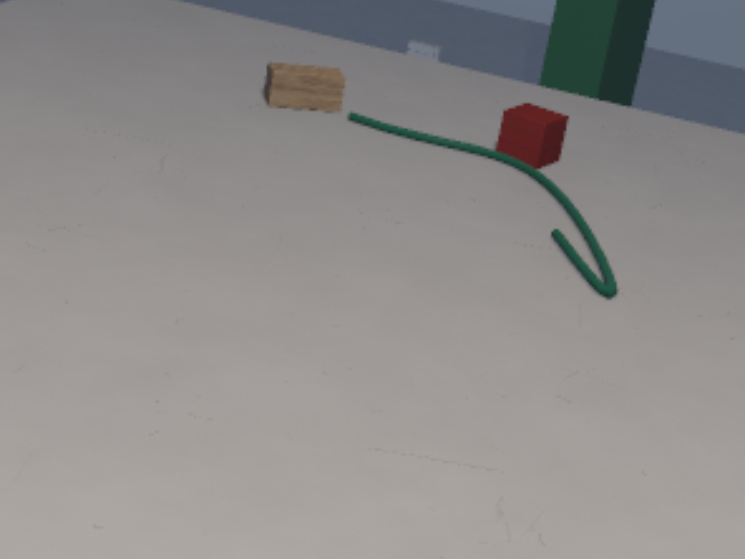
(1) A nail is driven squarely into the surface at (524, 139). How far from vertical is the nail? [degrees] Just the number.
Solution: 90
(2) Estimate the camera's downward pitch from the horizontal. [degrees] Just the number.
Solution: 23
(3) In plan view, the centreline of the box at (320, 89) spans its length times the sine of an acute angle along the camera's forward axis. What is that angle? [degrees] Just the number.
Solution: 13
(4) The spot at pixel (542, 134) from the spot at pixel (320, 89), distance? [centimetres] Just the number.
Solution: 17
